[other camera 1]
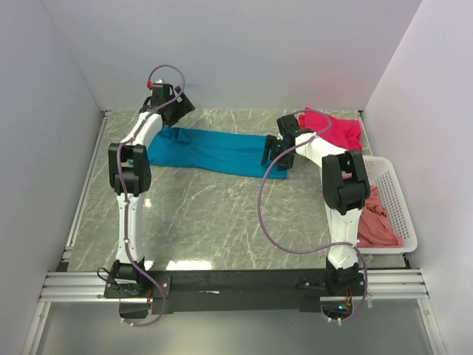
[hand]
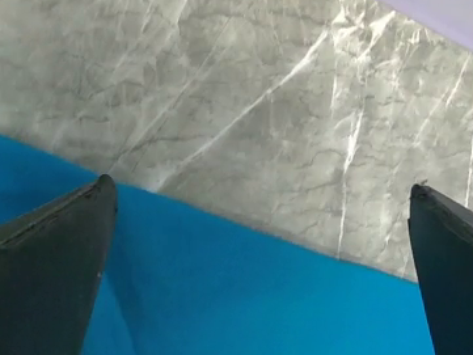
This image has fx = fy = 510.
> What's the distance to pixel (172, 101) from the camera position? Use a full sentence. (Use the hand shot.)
The scene depth at pixel (172, 101) is 8.3 inches.
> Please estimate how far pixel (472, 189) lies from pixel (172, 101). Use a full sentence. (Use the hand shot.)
The real-world distance between pixel (472, 189) and pixel (172, 101) is approximately 8.1 inches.
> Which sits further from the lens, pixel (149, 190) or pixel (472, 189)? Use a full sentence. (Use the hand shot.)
Checking pixel (472, 189) against pixel (149, 190), the farther from the camera turns out to be pixel (472, 189).
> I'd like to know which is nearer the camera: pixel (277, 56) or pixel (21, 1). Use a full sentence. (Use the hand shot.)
Of pixel (277, 56) and pixel (21, 1), the shallower in depth is pixel (21, 1).
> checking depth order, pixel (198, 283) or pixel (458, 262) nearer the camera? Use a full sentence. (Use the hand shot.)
Comparing pixel (198, 283) with pixel (458, 262), the nearer to the camera is pixel (458, 262).
